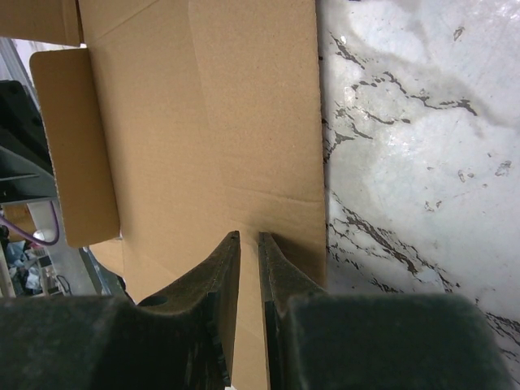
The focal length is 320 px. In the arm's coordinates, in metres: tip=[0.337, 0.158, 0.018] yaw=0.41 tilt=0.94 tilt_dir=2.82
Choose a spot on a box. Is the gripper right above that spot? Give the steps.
Box: pixel (183, 126)
Where the gripper would land: (259, 235)
Gap right in the picture ~ -0.062 m
Gap up in the picture ~ 0.049 m
Picture right, in the arm's axes = (cos(yaw), sin(yaw)) = (cos(0.41), sin(0.41)) = (0.917, 0.399)
Picture up, in the arm's axes = (-sin(yaw), cos(yaw)) = (-0.399, 0.917)
Move = gap right * picture right + gap up * picture up = -0.062 * (0.917, 0.399) + 0.049 * (-0.399, 0.917) = (-0.076, 0.020) m
Target = tip + move = (0.337, 0.158) + (-0.076, 0.020) = (0.261, 0.178) m
Distance to move = sqrt((-0.076)**2 + 0.020**2) = 0.079 m
Lined up (within 0.02 m)? 0.079 >= 0.02, so no
